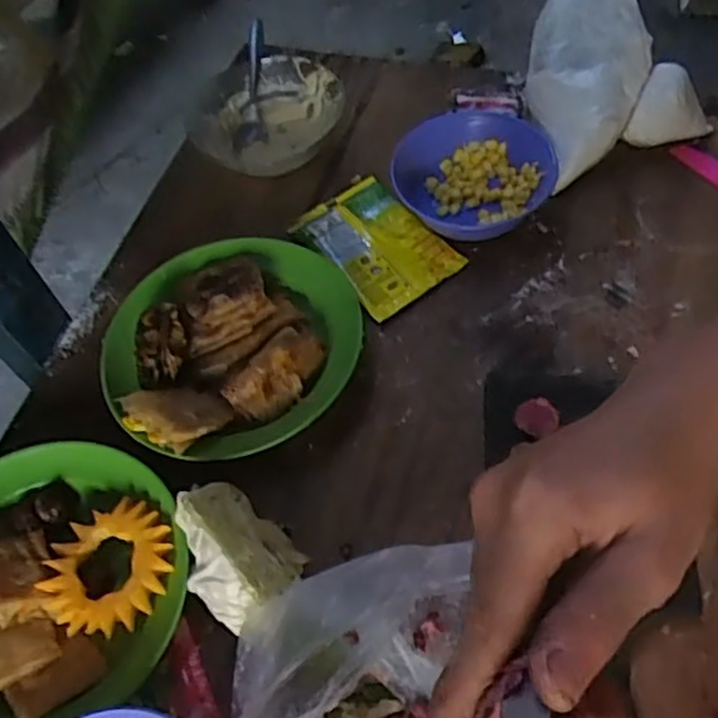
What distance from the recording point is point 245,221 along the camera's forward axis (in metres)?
0.83

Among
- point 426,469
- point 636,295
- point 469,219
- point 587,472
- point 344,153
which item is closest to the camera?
point 587,472

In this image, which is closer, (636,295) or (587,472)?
(587,472)

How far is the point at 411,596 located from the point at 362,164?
581mm

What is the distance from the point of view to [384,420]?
0.59 metres

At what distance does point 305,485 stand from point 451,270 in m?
0.26

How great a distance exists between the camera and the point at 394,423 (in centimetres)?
58.6

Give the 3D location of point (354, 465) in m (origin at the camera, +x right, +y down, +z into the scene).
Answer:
(-0.004, 0.085, 0.570)

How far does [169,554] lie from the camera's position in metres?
0.52

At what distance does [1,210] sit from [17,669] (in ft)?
2.33

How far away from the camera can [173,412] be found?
1.825ft

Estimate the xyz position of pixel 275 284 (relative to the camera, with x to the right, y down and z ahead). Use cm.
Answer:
(-7.8, -7.0, 66.7)

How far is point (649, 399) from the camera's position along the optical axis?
10.40 inches

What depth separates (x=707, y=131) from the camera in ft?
2.41

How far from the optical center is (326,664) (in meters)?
0.34

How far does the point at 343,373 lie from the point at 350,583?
237 mm

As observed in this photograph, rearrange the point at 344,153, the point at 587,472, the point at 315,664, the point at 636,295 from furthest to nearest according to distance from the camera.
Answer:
the point at 344,153 > the point at 636,295 > the point at 315,664 > the point at 587,472

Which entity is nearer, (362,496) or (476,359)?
(362,496)

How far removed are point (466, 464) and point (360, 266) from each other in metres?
0.23

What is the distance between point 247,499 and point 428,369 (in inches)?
7.48

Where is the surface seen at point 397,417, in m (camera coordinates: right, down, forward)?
(0.032, 0.048, 0.590)

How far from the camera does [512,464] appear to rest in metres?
0.25

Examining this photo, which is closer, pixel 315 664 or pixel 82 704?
pixel 315 664
